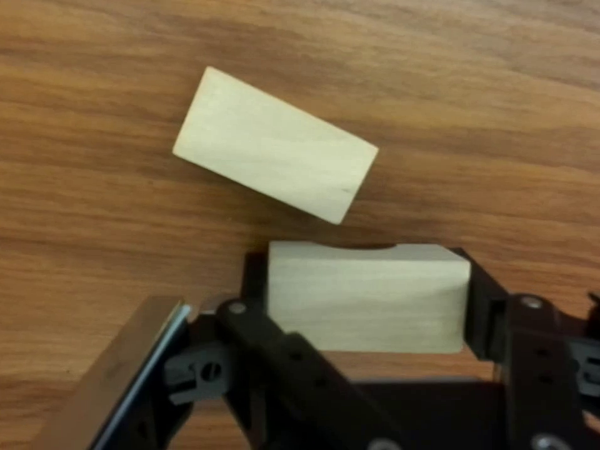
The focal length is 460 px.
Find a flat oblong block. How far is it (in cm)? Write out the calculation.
Position in the image: (277, 147)
Opposite edges: (188, 108), (359, 188)
Apparent size = √((359 − 188)² + (188 − 108)²) = 189 px
Physical size ≈ 6.2 cm
Depth = focal length × physical size / apparent size = 460 × 6.2 / 189 = 15.1 cm
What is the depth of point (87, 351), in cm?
18.8
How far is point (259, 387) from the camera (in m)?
0.097
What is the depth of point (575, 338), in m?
0.115
